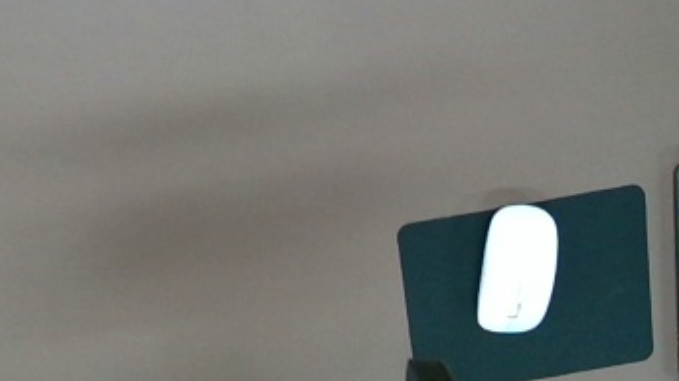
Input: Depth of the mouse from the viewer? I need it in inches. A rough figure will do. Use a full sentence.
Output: Along the camera's viewing axis, the mouse is 25 inches out.
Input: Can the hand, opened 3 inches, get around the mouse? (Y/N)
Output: Y
